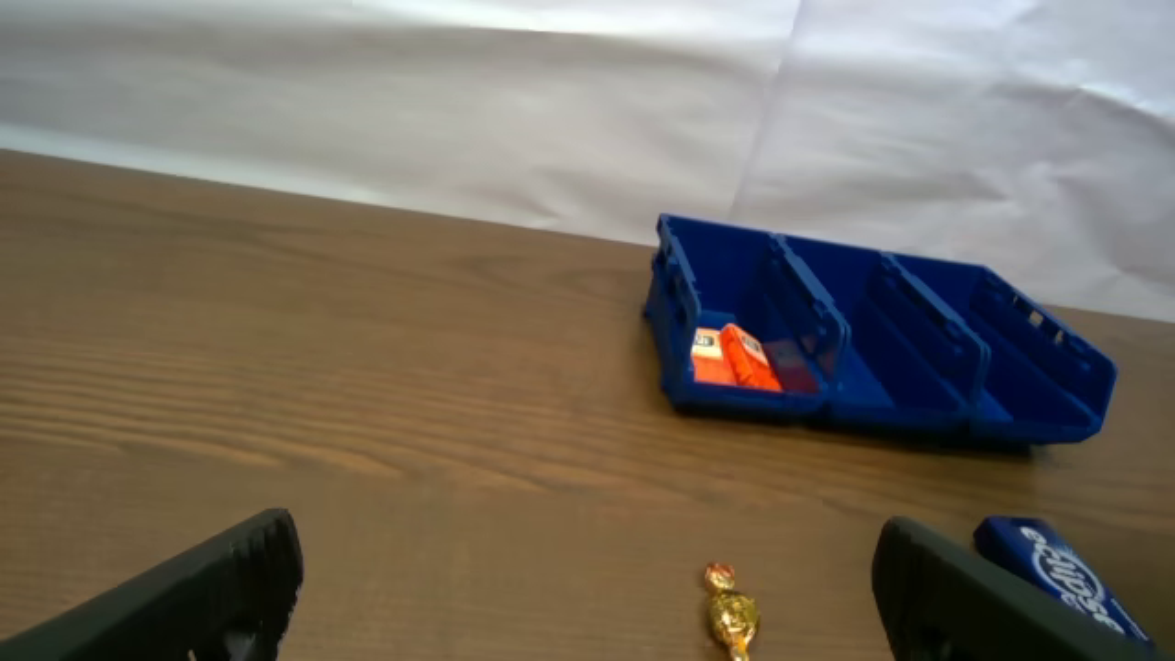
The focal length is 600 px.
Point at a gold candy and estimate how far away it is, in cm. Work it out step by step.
Location: (731, 612)
Endpoints: (707, 613), (757, 610)
Span in pixels = sqrt((757 - 707)**2 + (613 - 610)**2) = 50 px
Real span ~ 2.2 cm
Distance = focal length * real span / span in pixels = 600 * 2.2 / 50 = 26.4 cm
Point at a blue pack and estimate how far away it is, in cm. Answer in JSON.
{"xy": [1021, 544], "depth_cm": 31.9}
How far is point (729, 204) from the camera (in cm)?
59.8
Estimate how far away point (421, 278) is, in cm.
49.6
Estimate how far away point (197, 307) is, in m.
0.408
